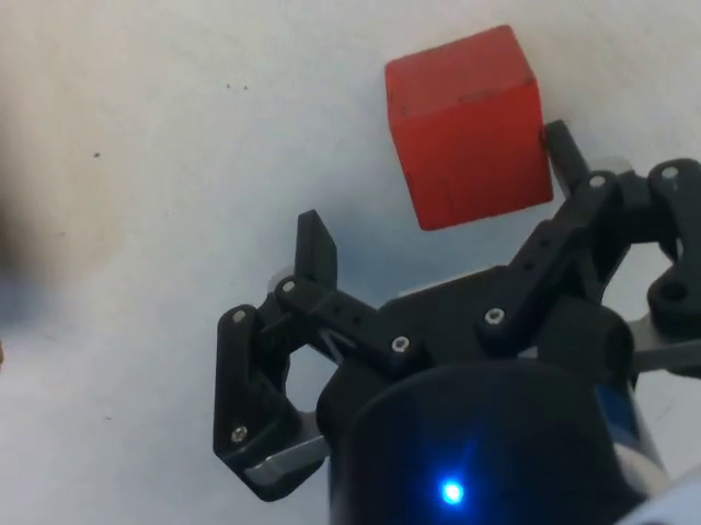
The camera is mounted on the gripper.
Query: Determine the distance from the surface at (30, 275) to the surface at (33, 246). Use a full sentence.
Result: As the crow flies, the surface at (30, 275) to the surface at (33, 246) is 1.9 cm.
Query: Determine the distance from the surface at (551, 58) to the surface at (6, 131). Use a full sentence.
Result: As the crow flies, the surface at (551, 58) to the surface at (6, 131) is 22.2 cm.
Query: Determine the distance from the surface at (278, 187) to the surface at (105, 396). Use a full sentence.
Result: As the crow flies, the surface at (278, 187) to the surface at (105, 396) is 17.8 cm.
